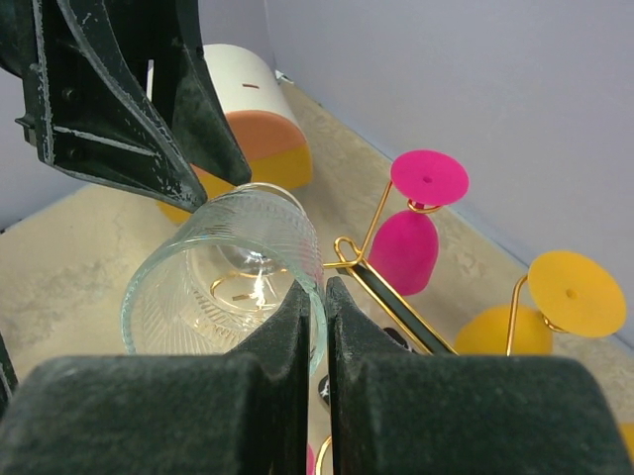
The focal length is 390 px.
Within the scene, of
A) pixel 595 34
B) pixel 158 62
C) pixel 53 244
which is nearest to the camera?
pixel 158 62

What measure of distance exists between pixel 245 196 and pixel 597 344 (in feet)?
1.979

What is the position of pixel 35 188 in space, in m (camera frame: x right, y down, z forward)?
(-0.551, -0.103, 0.734)

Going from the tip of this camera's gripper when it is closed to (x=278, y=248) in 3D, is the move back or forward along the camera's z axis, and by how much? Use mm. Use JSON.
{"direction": "back", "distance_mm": 18}

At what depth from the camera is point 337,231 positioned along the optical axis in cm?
67.8

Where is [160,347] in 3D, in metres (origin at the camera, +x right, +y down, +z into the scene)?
(-0.062, 0.040, 0.147)

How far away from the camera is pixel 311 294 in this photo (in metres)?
0.124

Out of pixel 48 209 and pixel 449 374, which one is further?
pixel 48 209

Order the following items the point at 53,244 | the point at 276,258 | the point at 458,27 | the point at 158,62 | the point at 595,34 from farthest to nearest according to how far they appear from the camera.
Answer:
the point at 53,244
the point at 458,27
the point at 595,34
the point at 158,62
the point at 276,258

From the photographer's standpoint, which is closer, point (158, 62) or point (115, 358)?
point (115, 358)

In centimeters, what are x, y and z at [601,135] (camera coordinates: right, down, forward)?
(31.8, -12.3, 43.9)

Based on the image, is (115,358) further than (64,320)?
No

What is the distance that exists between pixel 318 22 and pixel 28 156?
0.581m

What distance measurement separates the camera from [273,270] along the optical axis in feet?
0.654

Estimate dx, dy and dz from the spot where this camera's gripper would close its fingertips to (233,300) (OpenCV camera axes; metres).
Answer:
(-0.044, 0.013, 0.044)

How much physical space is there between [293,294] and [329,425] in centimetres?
45.4

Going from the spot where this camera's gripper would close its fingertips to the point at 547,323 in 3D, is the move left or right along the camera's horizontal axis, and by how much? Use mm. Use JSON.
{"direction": "right", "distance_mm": 177}

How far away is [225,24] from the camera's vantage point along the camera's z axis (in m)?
0.777

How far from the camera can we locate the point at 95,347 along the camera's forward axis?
1.918 feet

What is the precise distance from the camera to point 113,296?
2.063 feet

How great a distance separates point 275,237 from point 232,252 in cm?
6.1

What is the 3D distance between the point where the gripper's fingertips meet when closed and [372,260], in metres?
0.346

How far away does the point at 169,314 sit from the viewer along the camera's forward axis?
0.514 feet

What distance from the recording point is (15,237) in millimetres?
700

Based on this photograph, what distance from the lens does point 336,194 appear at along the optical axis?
0.722 meters

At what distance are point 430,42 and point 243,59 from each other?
0.269m

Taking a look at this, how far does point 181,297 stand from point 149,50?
0.146 meters
